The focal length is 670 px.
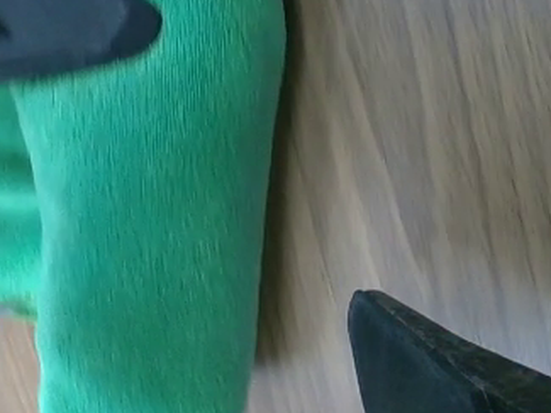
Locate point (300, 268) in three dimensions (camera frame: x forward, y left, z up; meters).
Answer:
(0.195, -0.007, -0.018)

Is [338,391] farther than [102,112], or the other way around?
[338,391]

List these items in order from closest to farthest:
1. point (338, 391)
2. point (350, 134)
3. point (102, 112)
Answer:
point (102, 112) < point (350, 134) < point (338, 391)

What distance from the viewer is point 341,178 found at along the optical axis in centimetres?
18.2

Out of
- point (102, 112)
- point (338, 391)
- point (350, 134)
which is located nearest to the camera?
point (102, 112)

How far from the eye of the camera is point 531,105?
0.509ft

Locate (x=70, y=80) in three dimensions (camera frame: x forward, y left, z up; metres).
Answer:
(0.157, 0.050, 0.031)

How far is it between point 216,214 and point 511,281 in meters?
0.073

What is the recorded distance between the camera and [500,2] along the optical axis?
15.3 centimetres

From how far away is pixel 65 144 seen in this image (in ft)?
0.528

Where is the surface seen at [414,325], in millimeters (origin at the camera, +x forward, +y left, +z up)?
(120, -24, -21)

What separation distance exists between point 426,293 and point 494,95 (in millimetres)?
53

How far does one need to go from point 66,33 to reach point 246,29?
0.137ft

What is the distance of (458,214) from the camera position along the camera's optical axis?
0.555ft

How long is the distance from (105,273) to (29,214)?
3.10 inches

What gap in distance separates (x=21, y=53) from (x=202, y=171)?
5.1 centimetres

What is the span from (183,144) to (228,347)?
0.056m

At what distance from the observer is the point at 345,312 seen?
0.191 m

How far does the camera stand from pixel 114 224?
16.4 centimetres

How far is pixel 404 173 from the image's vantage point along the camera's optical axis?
0.173m

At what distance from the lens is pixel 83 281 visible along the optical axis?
0.167 meters

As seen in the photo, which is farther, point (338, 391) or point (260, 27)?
point (338, 391)
